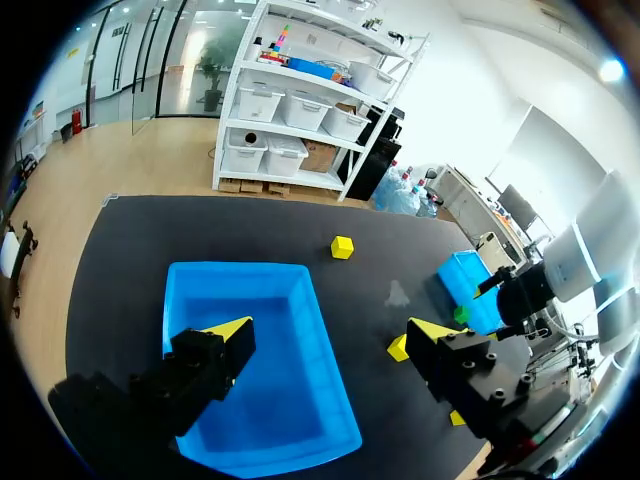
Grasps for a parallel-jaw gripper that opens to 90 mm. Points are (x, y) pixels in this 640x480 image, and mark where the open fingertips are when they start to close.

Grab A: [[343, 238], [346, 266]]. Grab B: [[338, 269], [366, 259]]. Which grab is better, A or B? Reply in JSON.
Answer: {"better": "A", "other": "misses"}

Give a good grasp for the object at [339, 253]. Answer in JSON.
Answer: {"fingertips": [[322, 239], [357, 261]]}

